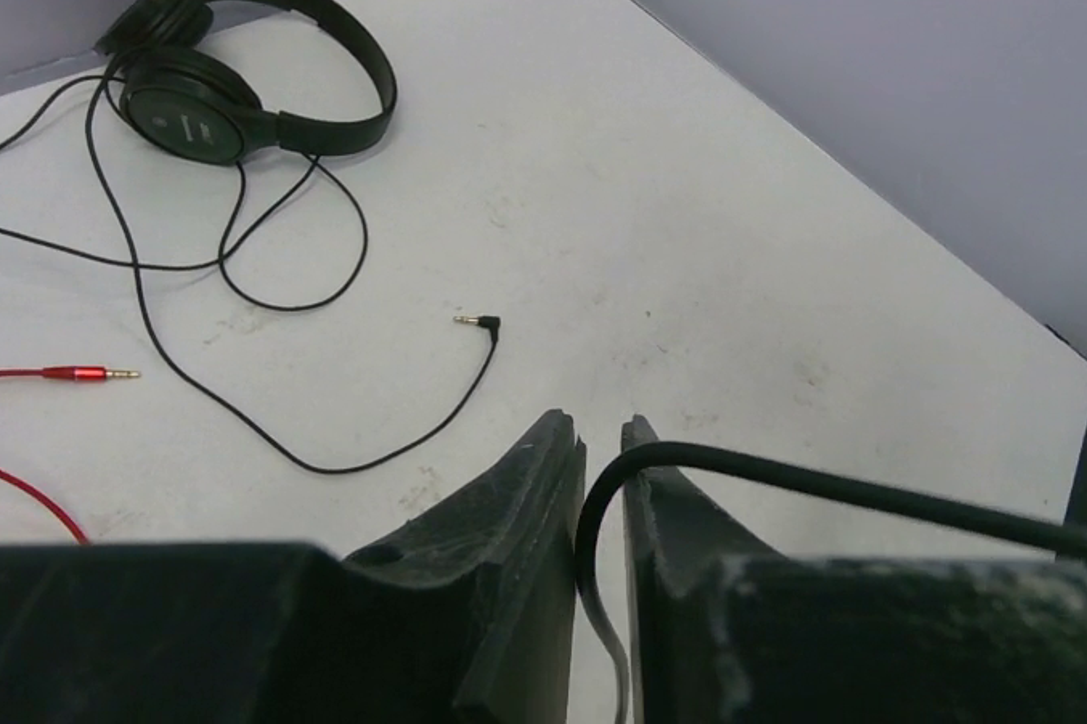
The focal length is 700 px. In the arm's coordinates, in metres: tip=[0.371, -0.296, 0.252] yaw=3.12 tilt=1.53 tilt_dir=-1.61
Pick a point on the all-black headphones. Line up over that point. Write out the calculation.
All-black headphones: pixel (187, 101)
Going straight down, the gripper lands at: (439, 659)
Offset right in the image ≈ -0.192 m
Offset up in the image ≈ 0.258 m
Image right, in the arm's axes = (cos(yaw), sin(yaw)) = (cos(3.12), sin(3.12)) = (-1.000, 0.022)
Image up, in the arm's axes = (-sin(yaw), cos(yaw)) = (-0.022, -1.000)
Move = offset right × image right + offset up × image up = -0.192 × (-1.000, 0.022) + 0.258 × (-0.022, -1.000) = (0.186, -0.262) m
New position = tip + move = (0.371, -0.296) + (0.186, -0.262) = (0.557, -0.558) m
Length of the move = √(0.186² + (-0.262)²) = 0.321 m
Lined up to begin with (within 0.02 m)? 0.321 ≥ 0.02, so no
